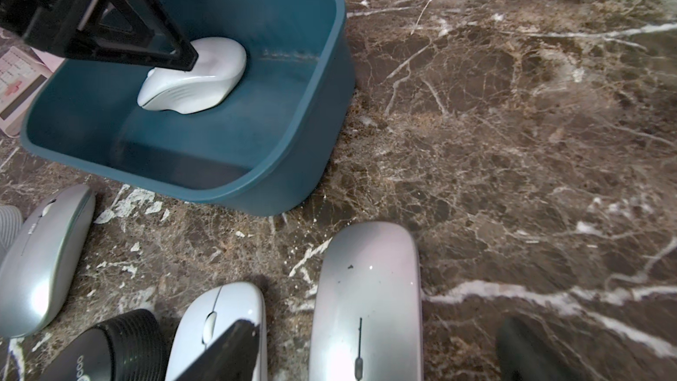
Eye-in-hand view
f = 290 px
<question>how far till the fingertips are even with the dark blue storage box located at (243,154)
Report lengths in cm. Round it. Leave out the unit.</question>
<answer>16</answer>
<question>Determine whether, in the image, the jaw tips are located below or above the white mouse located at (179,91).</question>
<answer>below</answer>
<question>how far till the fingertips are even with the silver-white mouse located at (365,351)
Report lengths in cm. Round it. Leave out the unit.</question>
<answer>3</answer>
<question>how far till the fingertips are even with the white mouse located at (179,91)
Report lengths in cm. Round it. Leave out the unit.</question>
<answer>20</answer>
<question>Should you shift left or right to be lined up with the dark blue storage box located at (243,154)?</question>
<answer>left</answer>
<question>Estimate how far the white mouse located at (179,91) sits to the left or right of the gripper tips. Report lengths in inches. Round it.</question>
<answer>left by 7</answer>
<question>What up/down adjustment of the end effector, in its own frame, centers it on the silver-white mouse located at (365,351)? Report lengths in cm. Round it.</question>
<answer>down by 5</answer>
